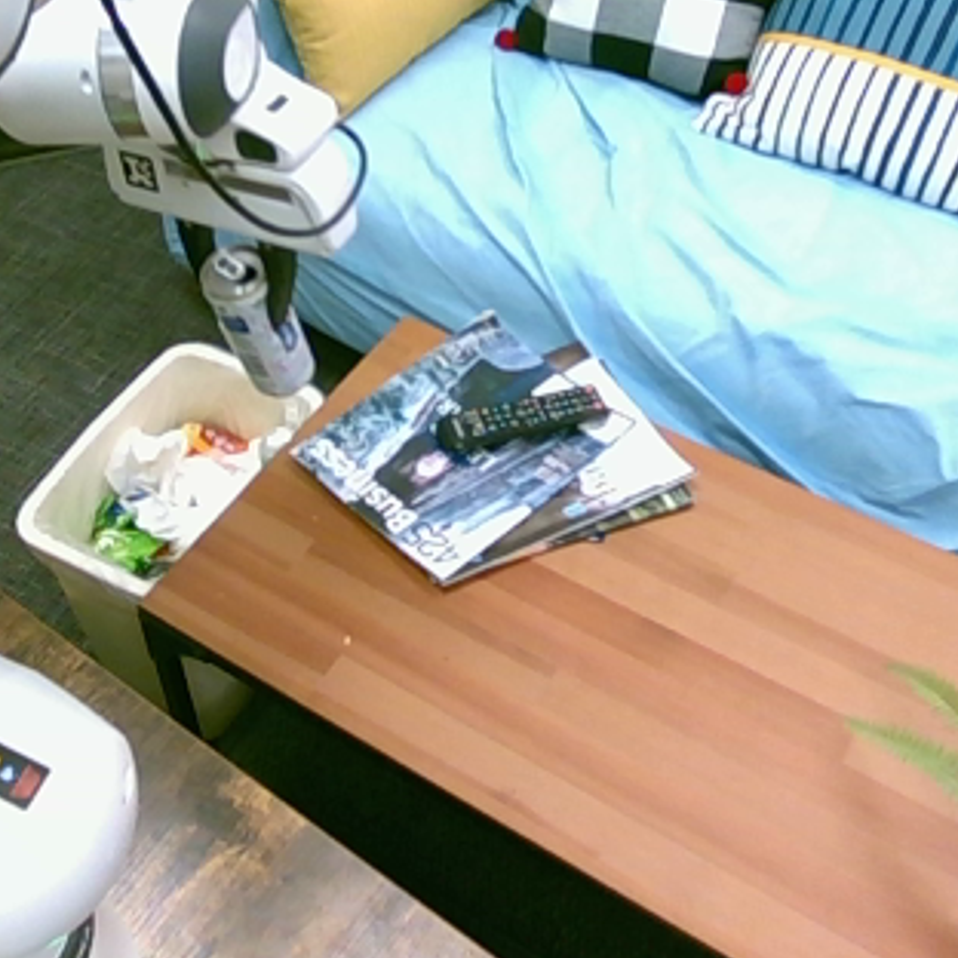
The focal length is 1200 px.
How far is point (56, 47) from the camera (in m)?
0.67
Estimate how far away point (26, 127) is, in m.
0.70
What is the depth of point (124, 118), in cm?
68.5
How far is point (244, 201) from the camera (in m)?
0.85
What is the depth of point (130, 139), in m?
0.71
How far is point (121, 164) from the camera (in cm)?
88.9
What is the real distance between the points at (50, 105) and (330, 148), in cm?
20.3
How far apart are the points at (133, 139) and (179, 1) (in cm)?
8.6
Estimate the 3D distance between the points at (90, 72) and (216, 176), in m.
0.19
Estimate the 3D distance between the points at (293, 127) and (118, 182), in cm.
18.3
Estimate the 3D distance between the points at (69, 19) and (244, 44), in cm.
10.0
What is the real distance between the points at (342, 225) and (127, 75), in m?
0.21
